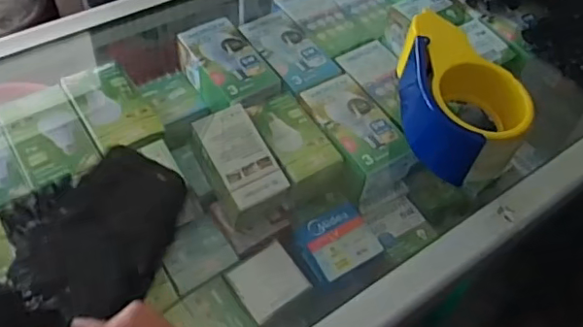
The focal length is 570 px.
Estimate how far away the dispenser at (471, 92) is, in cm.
47.1
